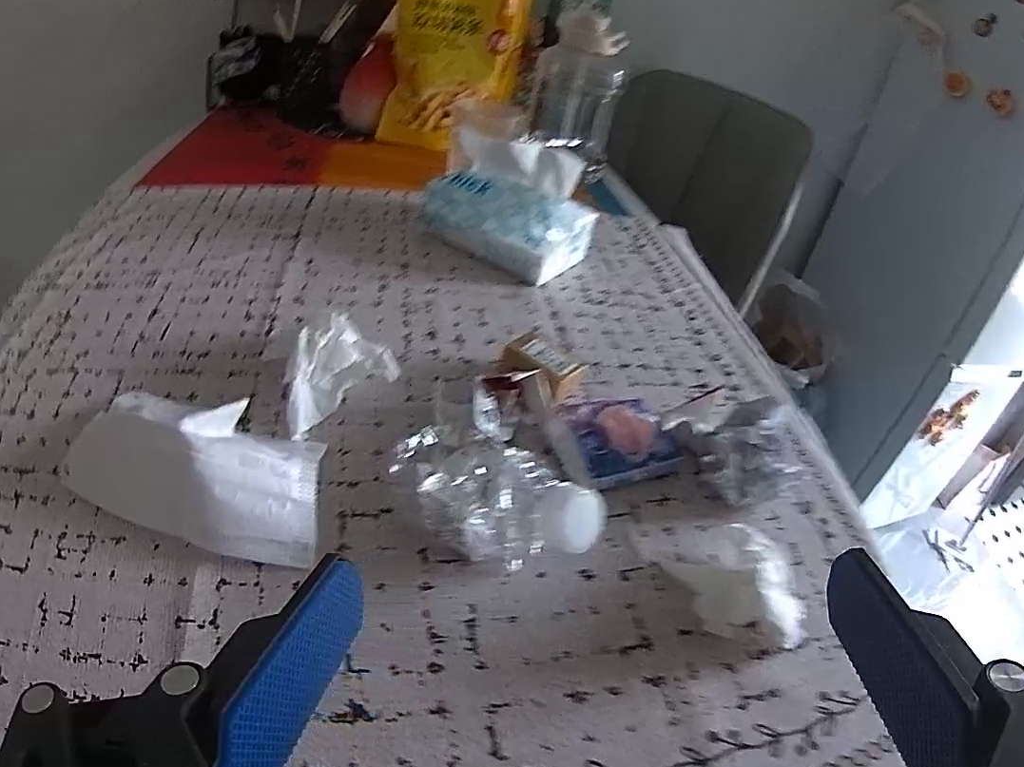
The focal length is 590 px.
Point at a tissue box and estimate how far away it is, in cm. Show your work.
Position in the image: (531, 233)
Edge pixels: (492, 264), (518, 183)
Size in the image = sqrt((518 - 492)^2 + (264 - 183)^2) = 85 px
Real size: about 7.7 cm
Distance = focal length * real size / size in the image = 590 * 7.7 / 85 = 53.4 cm
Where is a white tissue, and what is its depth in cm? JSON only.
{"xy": [172, 469], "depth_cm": 22.4}
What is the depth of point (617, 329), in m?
0.49
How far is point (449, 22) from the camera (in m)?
0.64
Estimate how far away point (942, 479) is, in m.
1.45
